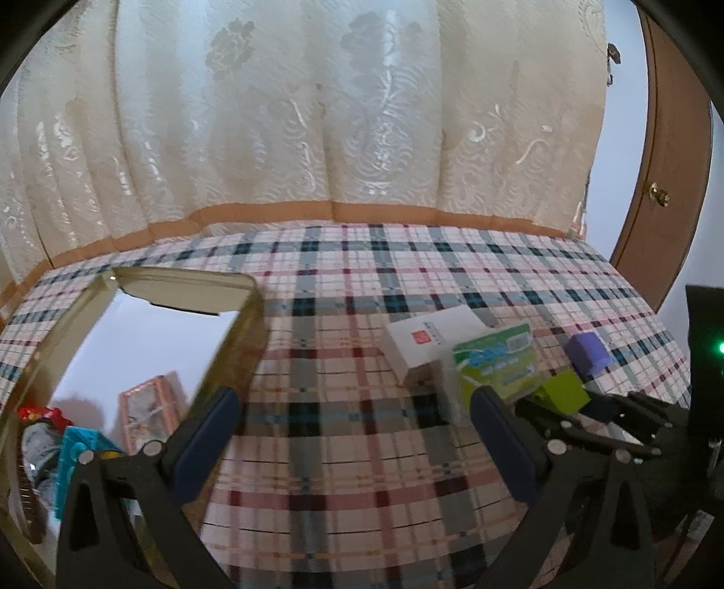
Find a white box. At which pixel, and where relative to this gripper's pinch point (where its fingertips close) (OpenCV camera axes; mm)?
(435, 340), offset (56, -14, 55)

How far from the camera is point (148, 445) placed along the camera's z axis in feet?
0.20

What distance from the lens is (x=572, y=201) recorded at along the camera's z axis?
358mm

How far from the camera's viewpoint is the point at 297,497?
4.95 inches

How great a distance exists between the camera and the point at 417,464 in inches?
5.65

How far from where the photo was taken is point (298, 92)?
237mm

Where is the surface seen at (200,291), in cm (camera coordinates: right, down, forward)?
(-13.0, -1.5, 20.8)

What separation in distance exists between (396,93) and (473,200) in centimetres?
19.3

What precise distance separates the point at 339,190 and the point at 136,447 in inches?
14.02

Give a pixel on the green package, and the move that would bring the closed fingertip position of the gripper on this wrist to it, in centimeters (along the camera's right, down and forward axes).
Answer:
(498,367), offset (9.0, 0.1, 2.3)

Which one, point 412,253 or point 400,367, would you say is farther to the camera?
point 412,253

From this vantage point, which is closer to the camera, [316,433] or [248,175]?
[316,433]

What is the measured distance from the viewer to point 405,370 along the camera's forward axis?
0.17 metres

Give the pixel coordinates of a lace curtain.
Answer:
(317,113)

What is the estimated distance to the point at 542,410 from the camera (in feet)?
0.44

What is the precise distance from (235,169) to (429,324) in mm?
311

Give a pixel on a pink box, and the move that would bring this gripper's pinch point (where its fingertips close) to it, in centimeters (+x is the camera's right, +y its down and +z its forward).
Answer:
[154, 408], offset (-12.6, 2.7, 0.3)

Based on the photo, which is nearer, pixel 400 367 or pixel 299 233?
pixel 400 367

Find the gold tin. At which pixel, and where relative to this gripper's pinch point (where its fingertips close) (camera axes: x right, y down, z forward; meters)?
[251,313], offset (-0.067, -0.033, 0.042)

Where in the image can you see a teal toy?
(77, 449)

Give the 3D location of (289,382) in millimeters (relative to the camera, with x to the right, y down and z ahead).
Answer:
(-45, 51, 185)

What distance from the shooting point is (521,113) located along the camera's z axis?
25.7cm

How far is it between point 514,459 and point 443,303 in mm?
201
